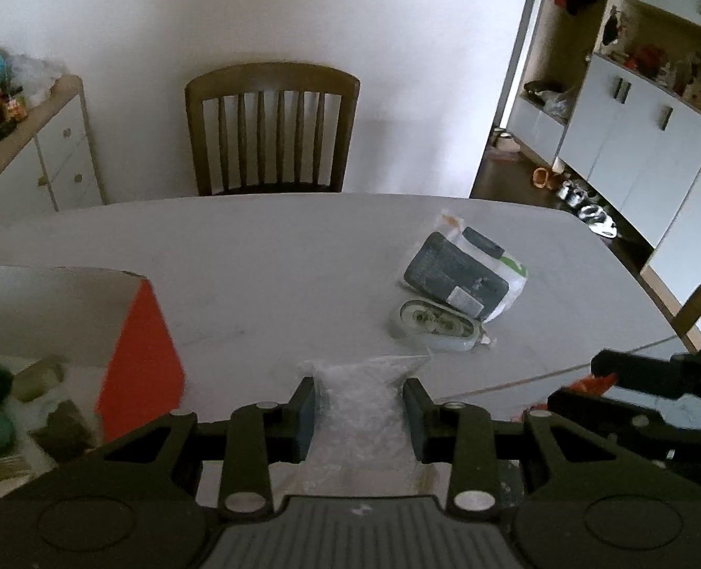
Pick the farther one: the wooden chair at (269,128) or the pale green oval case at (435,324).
the wooden chair
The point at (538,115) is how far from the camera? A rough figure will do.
93 inches
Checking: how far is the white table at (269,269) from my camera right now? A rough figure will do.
15 inches
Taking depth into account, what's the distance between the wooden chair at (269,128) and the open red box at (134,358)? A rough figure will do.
37 inches
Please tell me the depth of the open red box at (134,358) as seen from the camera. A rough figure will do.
7 inches
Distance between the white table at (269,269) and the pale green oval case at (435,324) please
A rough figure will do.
7 inches
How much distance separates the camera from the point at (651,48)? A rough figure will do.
60 inches
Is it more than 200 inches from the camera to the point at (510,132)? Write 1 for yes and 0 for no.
0
